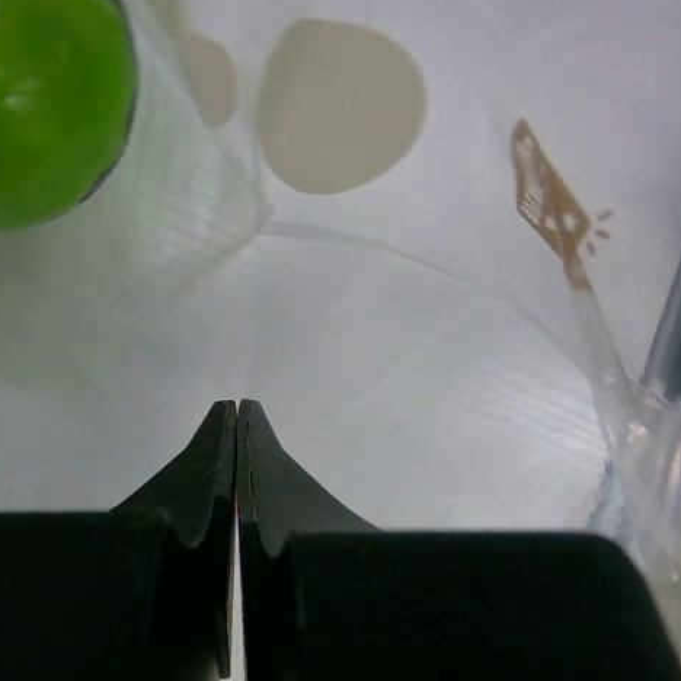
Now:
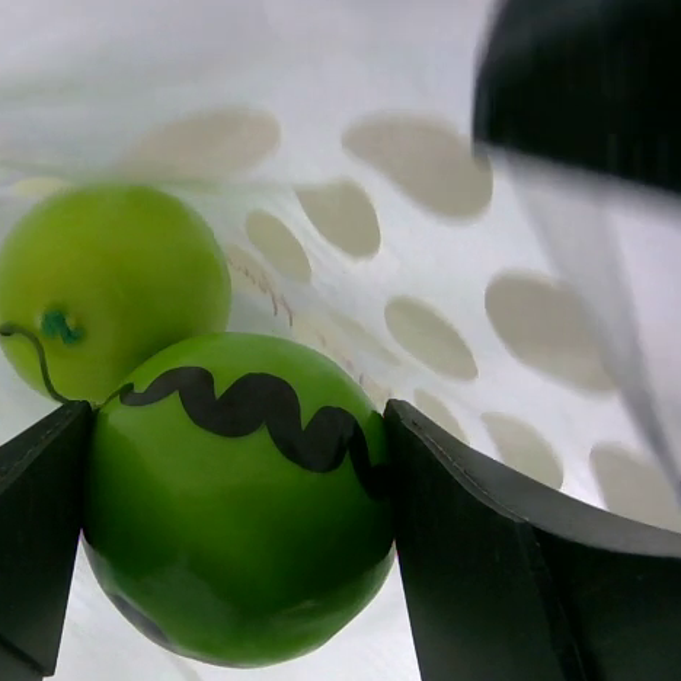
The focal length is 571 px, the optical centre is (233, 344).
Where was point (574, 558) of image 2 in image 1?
on the gripper
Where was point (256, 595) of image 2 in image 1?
moved
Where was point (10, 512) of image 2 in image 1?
on the gripper
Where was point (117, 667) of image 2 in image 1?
out of view
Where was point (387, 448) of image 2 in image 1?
on the gripper
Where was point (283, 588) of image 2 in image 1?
moved
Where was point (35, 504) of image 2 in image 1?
on the gripper
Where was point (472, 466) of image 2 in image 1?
on the gripper
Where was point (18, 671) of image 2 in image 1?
on the gripper
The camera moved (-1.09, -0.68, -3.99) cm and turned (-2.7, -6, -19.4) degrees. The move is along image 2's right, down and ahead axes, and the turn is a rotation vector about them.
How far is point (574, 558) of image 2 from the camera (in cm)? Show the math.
In image 1: it moves with the camera, so can't triangulate
Depth by eye ~ 6.1 cm
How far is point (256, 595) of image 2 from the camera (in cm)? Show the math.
In image 1: it moved, so can't triangulate
Depth by eye ~ 10.7 cm
